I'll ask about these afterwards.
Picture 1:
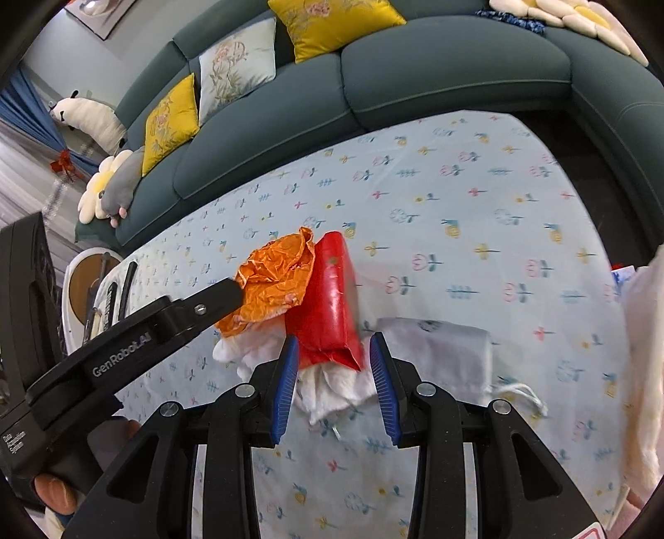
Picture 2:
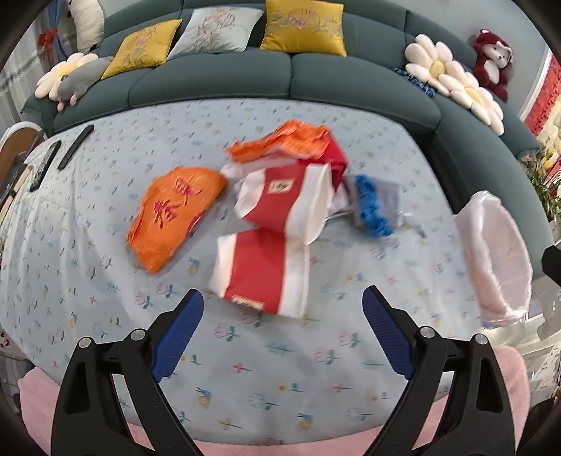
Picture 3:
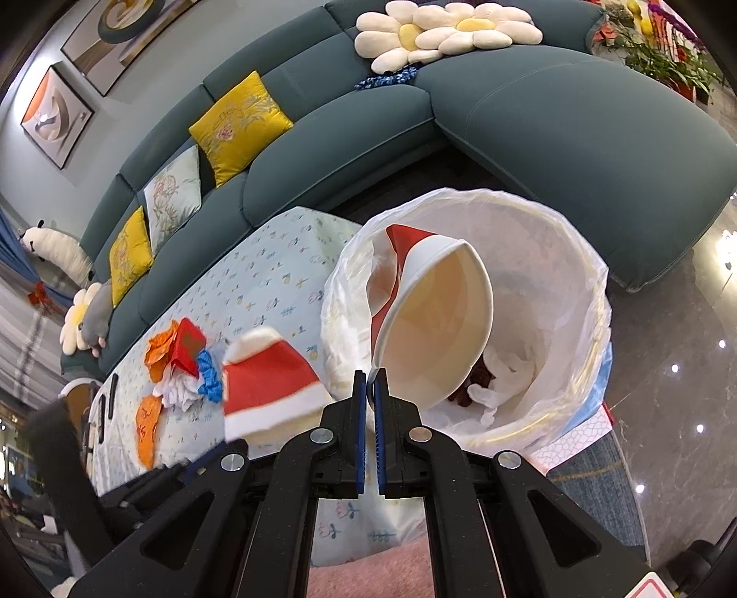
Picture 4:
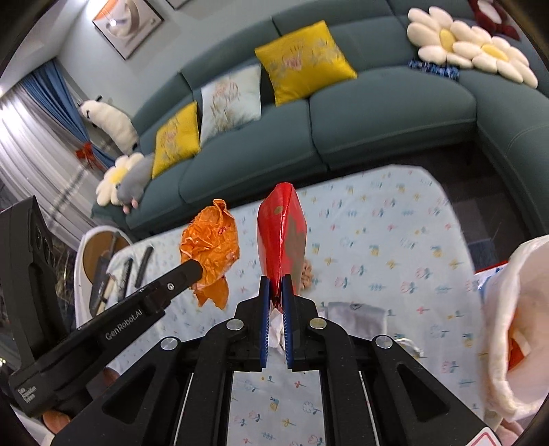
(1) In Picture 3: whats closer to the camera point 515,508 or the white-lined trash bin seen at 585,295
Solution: Closer: point 515,508
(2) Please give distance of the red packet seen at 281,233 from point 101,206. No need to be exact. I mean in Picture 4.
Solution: Estimated: 170 cm.
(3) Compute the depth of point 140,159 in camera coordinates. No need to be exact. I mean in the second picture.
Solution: That's 30 cm.
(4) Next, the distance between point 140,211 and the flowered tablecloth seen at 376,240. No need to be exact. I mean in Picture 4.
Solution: It's about 134 cm.
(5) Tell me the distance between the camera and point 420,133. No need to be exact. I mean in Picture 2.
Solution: Close to 77 cm.
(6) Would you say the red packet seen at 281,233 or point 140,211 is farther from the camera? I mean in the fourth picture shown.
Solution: That would be point 140,211.
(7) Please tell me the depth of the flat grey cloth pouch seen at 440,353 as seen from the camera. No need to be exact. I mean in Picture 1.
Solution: I'd say 15 cm.
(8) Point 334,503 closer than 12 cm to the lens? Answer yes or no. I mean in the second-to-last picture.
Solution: no
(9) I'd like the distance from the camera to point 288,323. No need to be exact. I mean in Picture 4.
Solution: It's roughly 8 cm from the lens.
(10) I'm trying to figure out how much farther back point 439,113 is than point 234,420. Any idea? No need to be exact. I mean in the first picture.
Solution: by 47 cm
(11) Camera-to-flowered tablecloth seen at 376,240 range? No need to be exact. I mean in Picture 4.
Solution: It's 30 cm away.
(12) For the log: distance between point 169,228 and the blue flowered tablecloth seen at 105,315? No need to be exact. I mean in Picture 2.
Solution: Roughly 13 cm.
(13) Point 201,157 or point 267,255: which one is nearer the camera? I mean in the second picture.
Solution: Should be point 267,255.
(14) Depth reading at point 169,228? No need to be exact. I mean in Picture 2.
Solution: That's 21 cm.
